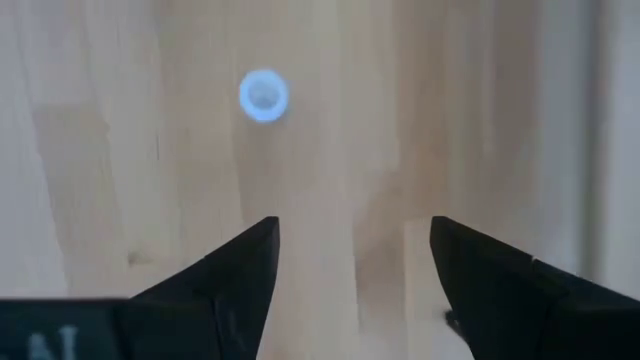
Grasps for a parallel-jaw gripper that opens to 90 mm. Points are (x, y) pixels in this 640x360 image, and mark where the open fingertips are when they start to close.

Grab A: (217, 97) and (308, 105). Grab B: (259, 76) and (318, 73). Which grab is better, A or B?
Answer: A

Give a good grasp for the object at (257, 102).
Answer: [[227, 97], [298, 105]]

